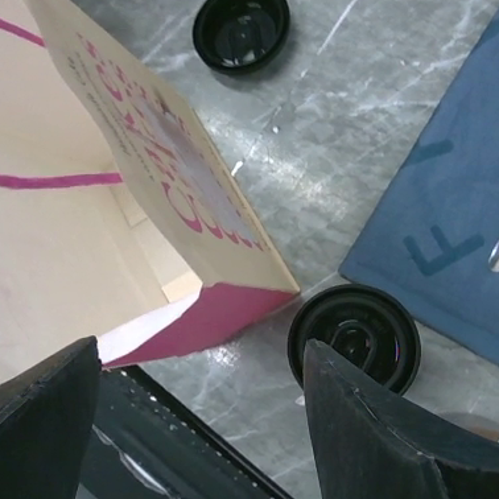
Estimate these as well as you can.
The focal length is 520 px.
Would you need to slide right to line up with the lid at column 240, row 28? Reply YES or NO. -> YES
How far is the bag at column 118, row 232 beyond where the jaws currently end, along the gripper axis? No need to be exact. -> approx. 265 mm
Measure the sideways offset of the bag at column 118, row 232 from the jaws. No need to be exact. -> 88 mm to the left
